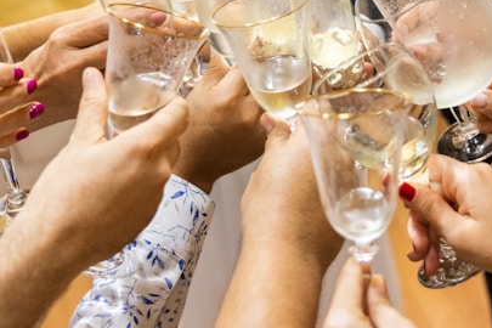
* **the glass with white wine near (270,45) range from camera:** 75.4 cm
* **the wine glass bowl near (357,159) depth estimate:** 66.7 cm
